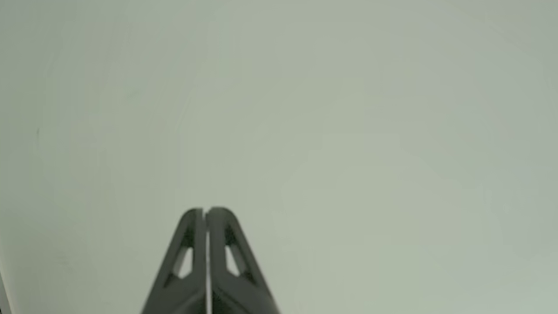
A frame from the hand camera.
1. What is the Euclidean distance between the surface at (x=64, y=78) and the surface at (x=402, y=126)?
22.3 inches
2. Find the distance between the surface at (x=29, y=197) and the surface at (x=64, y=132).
6.2 inches
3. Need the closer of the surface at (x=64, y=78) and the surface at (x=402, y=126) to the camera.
The surface at (x=64, y=78)
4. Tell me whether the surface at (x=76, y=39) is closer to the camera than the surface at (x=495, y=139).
Yep
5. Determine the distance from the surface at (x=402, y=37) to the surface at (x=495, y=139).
10.0 inches
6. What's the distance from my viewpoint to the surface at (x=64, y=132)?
26.9 inches
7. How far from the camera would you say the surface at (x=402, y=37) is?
27.8 inches
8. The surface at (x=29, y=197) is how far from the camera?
28.4 inches
